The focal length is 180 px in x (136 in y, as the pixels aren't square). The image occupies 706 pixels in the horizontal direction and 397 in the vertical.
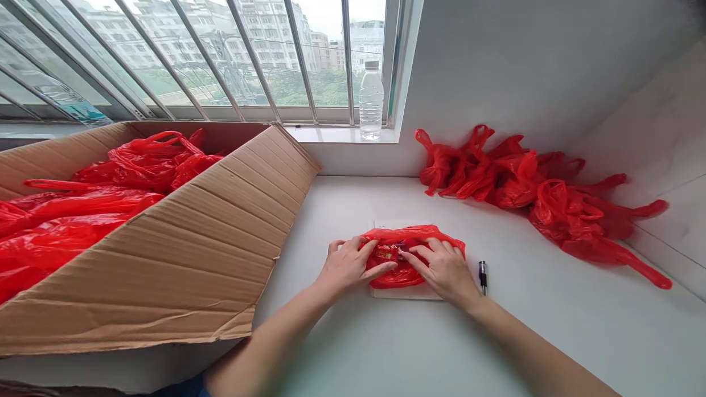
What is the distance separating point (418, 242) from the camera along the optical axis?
1.190 ft

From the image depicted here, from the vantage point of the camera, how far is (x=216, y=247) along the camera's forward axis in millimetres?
259

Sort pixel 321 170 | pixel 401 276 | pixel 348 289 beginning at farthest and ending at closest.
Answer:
pixel 321 170, pixel 401 276, pixel 348 289

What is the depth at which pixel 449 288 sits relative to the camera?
0.258 metres

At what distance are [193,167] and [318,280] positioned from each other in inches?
17.03

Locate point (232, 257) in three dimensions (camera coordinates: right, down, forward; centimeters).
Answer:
(-17.1, 11.2, 27.2)

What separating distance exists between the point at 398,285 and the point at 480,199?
369 mm

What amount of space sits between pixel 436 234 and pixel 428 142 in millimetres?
331

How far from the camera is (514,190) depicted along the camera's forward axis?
45.0cm

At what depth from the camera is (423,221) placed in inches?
21.93

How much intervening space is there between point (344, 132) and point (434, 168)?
37.3 cm

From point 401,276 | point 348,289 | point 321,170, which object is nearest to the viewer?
point 348,289

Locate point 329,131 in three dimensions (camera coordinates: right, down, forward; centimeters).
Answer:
(-8.3, -32.8, 65.9)

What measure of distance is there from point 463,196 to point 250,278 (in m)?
0.541

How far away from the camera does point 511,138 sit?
0.456 meters

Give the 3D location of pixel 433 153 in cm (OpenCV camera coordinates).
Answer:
(22.7, -16.6, 48.6)

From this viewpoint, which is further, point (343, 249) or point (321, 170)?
point (321, 170)

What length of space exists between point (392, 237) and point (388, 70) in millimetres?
651

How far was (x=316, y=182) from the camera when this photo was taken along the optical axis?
574 mm

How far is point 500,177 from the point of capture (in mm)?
492

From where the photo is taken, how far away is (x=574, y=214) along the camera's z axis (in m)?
0.353

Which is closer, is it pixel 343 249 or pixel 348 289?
pixel 348 289
